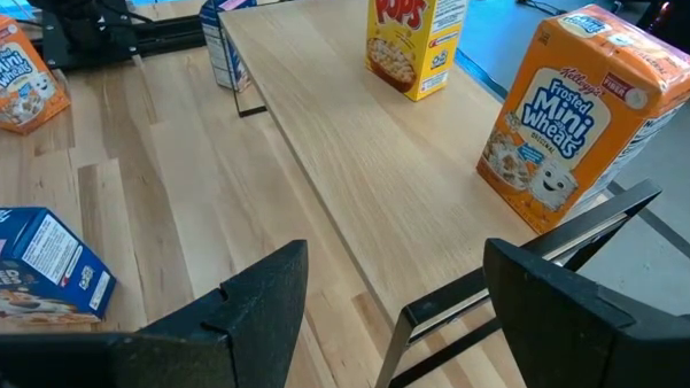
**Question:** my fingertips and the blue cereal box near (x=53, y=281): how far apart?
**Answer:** about 29.9 cm

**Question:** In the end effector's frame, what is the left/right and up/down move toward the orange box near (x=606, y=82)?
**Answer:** right: 10.8 cm / up: 4.2 cm

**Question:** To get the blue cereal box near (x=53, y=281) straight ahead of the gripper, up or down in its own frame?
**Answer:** down

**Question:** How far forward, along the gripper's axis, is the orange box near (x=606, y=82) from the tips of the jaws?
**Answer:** about 9.3 cm

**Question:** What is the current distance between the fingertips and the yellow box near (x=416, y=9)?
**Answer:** about 23.5 cm

